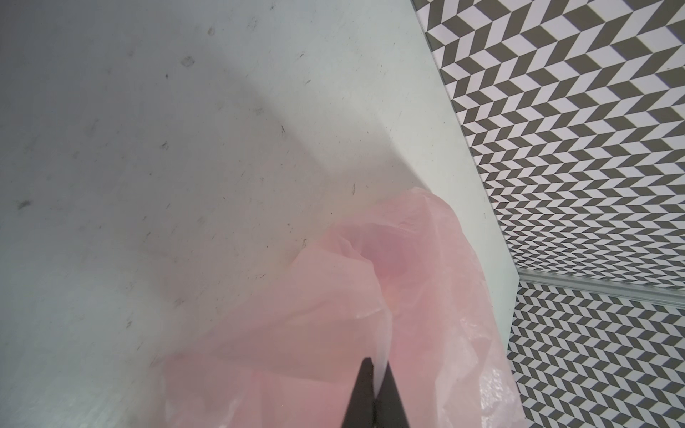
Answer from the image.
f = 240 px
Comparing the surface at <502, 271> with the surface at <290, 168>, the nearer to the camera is the surface at <290, 168>.
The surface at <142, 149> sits 11.6 centimeters from the camera.
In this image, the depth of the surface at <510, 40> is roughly 29.0 centimeters.
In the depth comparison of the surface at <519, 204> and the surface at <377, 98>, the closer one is the surface at <377, 98>.
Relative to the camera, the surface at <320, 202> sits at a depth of 19.6 centimeters.
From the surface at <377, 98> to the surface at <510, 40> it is 19.2 centimeters.
